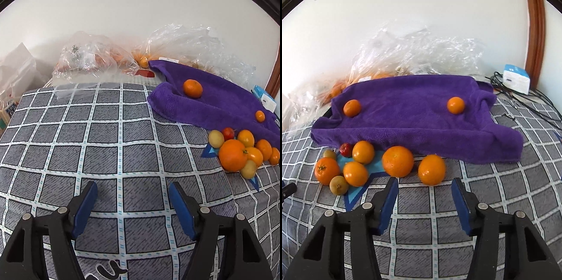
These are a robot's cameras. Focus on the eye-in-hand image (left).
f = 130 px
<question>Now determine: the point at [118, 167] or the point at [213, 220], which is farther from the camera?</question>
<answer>point at [118, 167]</answer>
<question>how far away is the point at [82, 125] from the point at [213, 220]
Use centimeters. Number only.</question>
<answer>17.3</answer>
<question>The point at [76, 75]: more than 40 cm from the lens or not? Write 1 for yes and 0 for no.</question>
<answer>0</answer>
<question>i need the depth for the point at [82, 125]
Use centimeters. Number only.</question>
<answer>16.4</answer>
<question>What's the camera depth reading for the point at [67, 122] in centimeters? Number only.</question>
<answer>16.4</answer>
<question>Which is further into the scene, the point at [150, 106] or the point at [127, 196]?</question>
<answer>point at [150, 106]</answer>
